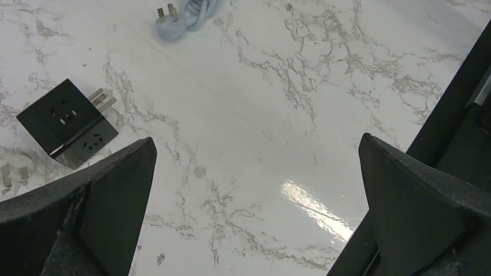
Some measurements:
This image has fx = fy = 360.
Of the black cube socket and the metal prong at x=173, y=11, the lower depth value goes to the black cube socket.
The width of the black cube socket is eight centimetres.
